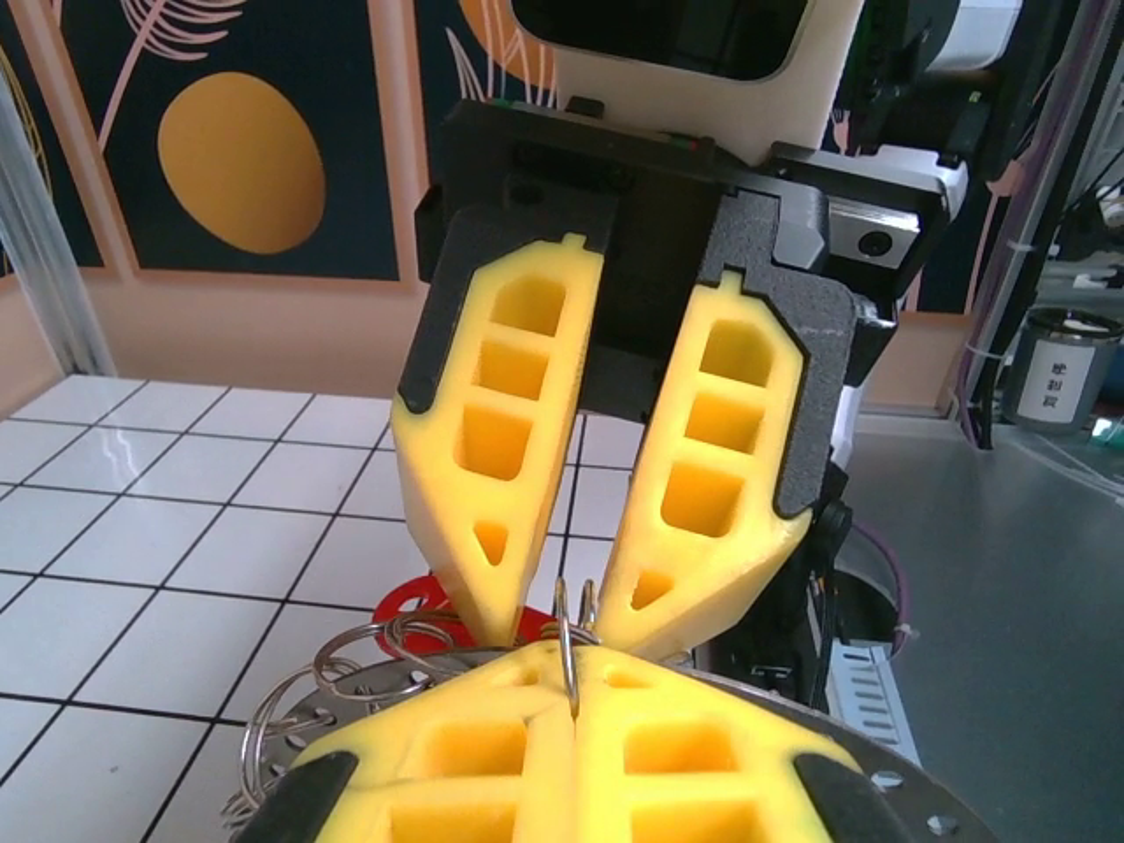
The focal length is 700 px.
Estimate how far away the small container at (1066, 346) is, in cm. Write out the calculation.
True size ≈ 12.3 cm
Edge pixels: (1039, 432), (1079, 312)
Apparent size = √((1079 − 1039)² + (432 − 312)²) = 126 px
Distance from the camera = focal length × true size ÷ apparent size = 700 × 12.3 ÷ 126 = 68.3 cm
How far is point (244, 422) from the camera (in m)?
0.718
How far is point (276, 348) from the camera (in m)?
0.817
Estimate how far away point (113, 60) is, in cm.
67.4
